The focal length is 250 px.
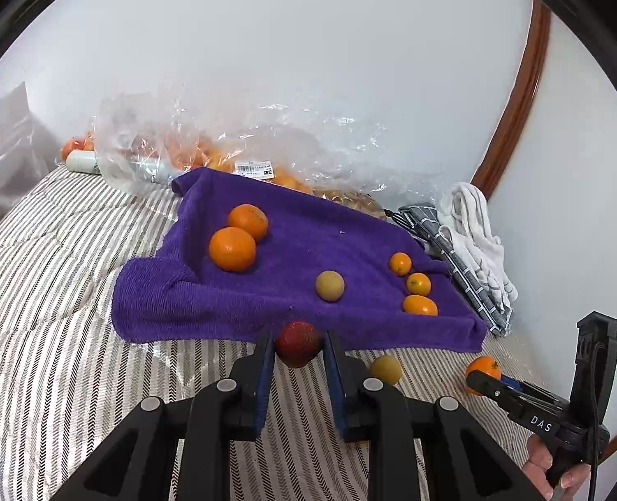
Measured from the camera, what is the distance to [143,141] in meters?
0.258

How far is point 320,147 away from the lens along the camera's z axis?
0.420 metres

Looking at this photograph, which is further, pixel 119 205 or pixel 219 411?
pixel 119 205

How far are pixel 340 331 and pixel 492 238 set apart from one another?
15.94 inches

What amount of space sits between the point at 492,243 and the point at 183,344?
50.5 cm

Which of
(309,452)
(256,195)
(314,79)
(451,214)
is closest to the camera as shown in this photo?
(309,452)

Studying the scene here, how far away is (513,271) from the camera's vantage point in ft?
1.728

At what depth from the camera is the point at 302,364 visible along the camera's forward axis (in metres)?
0.111

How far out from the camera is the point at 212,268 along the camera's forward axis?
0.198 meters

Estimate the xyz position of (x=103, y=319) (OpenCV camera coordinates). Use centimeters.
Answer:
(-13.5, 4.2, 12.1)

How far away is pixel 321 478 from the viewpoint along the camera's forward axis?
0.099 metres

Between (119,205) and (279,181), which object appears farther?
(279,181)

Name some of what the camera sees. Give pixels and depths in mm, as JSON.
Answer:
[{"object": "greenish-brown fruit", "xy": [330, 286], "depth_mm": 216}, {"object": "red fruit", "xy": [298, 344], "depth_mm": 110}, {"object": "purple towel", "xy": [302, 250], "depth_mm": 280}]

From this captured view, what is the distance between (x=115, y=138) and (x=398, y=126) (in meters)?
0.533

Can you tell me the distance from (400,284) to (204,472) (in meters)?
0.305

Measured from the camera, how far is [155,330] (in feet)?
0.418

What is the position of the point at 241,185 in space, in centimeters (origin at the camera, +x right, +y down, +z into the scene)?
(-8.1, -8.1, 29.7)

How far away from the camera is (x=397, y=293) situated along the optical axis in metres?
0.289
